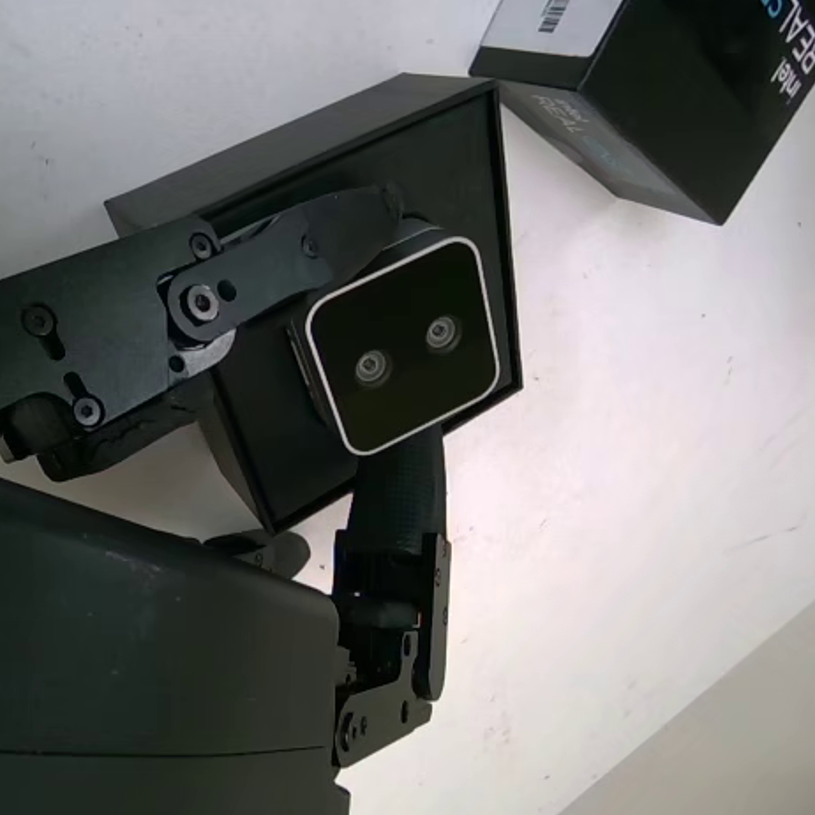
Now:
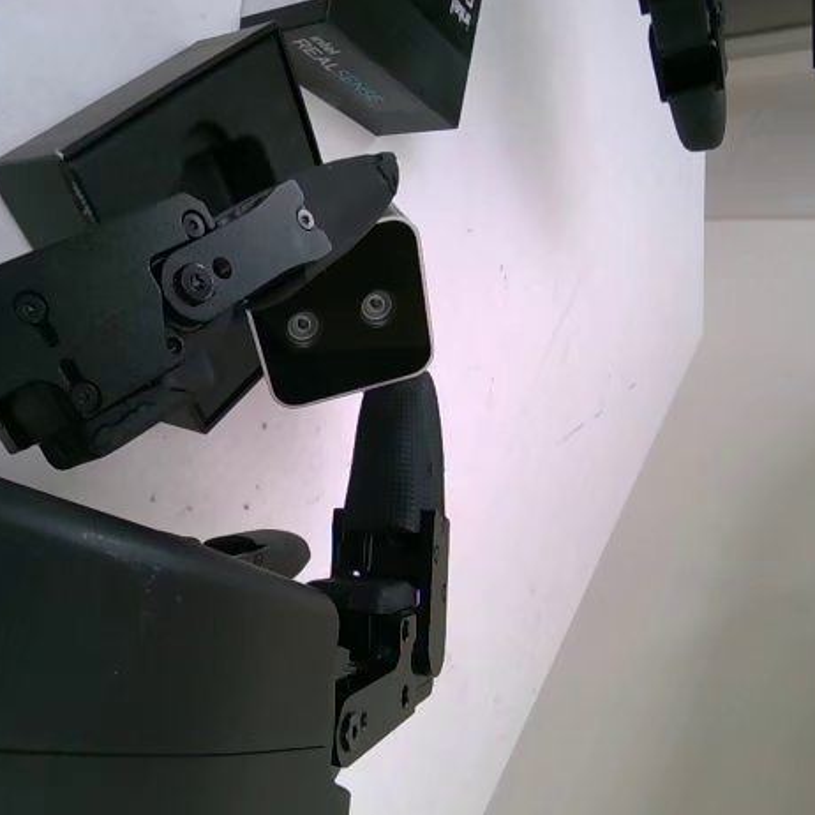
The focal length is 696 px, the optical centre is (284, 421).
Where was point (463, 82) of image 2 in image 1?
[753, 169]
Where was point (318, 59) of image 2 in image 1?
[560, 119]
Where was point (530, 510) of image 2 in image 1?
[661, 612]
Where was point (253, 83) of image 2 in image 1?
[446, 167]
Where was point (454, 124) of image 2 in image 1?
[718, 221]
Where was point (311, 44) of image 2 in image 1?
[554, 105]
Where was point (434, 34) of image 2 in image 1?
[730, 105]
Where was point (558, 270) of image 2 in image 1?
[808, 369]
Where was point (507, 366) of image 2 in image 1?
[692, 465]
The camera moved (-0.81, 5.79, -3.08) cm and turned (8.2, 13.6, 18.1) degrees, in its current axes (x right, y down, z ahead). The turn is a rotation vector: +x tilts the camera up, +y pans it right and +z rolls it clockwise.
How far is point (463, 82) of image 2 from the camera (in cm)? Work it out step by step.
Match in image 1: (753, 169)
Lens distortion: small
Corrected for the turn = (753, 169) rotated by (-8.2, -13.6, -18.1) degrees = (461, 207)
Disparity in y = 207 - 82 = 125 px
Pixels from centre = 207 - 421 = -214 px
Depth = (focal length * move down - pixels from centre * move ahead) / disparity = (696 * 5.79 - (-214) * (-3.08)) / 125 = (4029.84 - 659.12) / 125 = 3370.72 / 125 = 27.0 cm
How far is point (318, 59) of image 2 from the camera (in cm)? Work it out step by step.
Match in image 1: (560, 119)
Lens distortion: small
Corrected for the turn = (560, 119) rotated by (-8.2, -13.6, -18.1) degrees = (295, 203)
Disparity in y = 203 - 59 = 144 px
Pixels from centre = 203 - 421 = -218 px
Depth = (focal length * move down - pixels from centre * move ahead) / disparity = (696 * 5.79 - (-218) * (-3.08)) / 144 = (4029.84 - 671.44) / 144 = 3358.4 / 144 = 23.3 cm
